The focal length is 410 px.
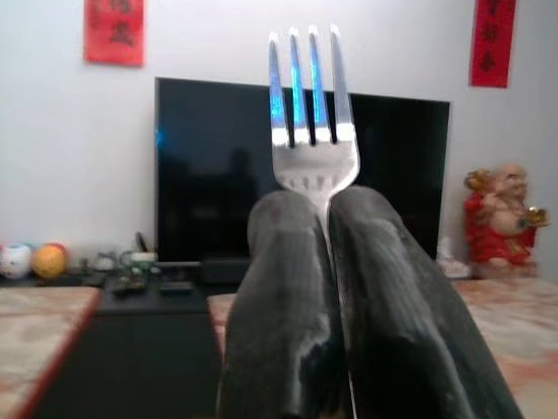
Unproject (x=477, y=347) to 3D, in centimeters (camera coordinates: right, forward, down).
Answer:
(3.0, 6.2, 2.1)

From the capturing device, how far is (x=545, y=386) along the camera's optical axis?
0.482 meters

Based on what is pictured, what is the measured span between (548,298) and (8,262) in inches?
60.84

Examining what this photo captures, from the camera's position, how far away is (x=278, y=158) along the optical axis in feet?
0.371

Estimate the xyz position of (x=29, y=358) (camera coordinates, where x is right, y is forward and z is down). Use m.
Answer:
(-0.319, 0.500, 0.189)

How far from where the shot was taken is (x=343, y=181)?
0.348 feet

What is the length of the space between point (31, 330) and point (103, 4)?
1254 millimetres

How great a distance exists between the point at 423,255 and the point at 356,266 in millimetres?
14

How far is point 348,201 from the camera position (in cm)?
8.2

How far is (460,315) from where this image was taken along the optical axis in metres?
0.063

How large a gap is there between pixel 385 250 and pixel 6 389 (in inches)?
20.47

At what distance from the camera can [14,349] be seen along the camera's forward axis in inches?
20.58

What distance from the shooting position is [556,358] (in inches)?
21.96

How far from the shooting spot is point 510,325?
676mm

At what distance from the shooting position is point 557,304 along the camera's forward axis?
0.820 meters

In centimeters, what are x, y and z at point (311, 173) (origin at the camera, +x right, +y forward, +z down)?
(0.8, 10.8, -0.9)
